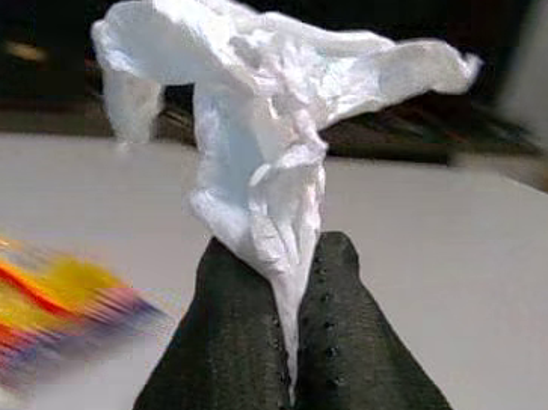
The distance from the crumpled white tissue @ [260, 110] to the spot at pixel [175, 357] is 4 centimeters.
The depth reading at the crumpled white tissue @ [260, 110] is 9 centimeters.
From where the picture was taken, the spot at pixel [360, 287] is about 8 centimeters away.
